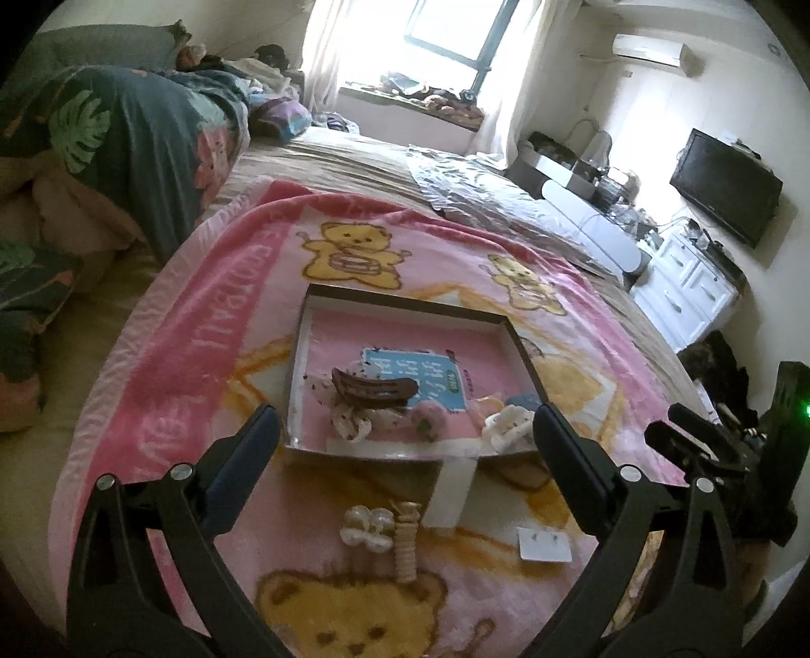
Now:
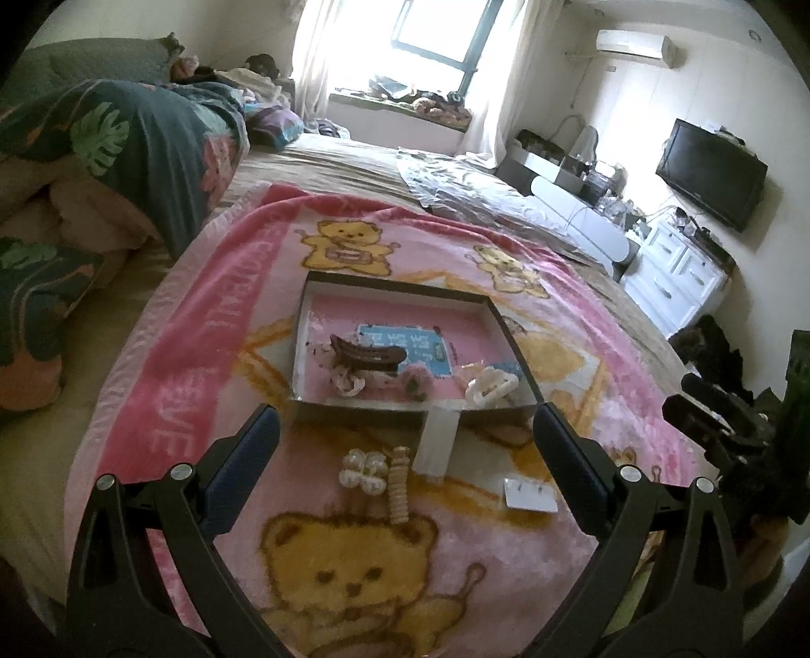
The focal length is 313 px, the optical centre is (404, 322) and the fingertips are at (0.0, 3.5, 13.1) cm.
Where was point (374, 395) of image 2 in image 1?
[381, 437]
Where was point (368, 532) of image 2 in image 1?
[372, 591]
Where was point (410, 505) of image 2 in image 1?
[418, 563]
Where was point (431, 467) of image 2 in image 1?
[442, 520]
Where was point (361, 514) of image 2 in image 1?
[365, 573]
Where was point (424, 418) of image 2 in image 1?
[438, 468]
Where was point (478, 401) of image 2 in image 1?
[496, 444]
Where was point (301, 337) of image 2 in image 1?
[299, 363]
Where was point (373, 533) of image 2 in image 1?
[378, 591]
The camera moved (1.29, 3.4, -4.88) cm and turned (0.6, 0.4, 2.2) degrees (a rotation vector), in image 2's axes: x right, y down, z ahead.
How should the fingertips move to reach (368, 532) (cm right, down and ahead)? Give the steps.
In image 1: (372, 591)
Lens distortion: too large to triangulate
Depth ≈ 22.3 cm
Right of the camera ≈ -3.1 cm
Down from the camera ≈ 18.0 cm
Offset = (right, down, depth) − fingertips = (-3.1, 18.0, 22.3) − (0.0, 3.5, 13.1) = (-3.1, 14.5, 9.2) cm
If I closed now, would that point be between the fingertips? no
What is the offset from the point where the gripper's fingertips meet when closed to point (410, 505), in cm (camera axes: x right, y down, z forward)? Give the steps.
In image 1: (418, 563)
Lens distortion: too large to triangulate
Depth ≈ 25.4 cm
Right of the camera ≈ 0.5 cm
Down from the camera ≈ 16.9 cm
Offset = (right, down, depth) − fingertips = (0.5, 16.9, 25.4) − (0.0, 3.5, 13.1) = (0.5, 13.4, 12.3) cm
If I closed now, would that point be between the fingertips? no
